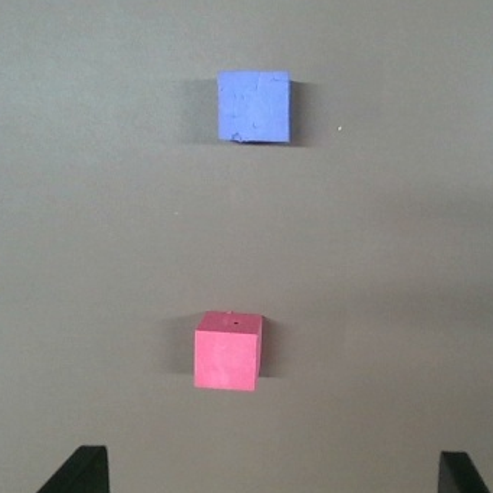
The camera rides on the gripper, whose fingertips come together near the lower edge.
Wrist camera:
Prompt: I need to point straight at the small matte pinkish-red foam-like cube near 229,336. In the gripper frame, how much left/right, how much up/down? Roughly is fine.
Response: left by 7 centimetres, down by 3 centimetres

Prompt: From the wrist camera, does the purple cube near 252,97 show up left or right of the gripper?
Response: left

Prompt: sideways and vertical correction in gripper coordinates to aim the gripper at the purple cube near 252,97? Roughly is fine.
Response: left by 4 centimetres, up by 18 centimetres

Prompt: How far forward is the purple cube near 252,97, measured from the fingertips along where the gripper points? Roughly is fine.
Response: 34 centimetres

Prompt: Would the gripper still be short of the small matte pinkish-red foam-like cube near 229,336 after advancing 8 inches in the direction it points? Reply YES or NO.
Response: YES

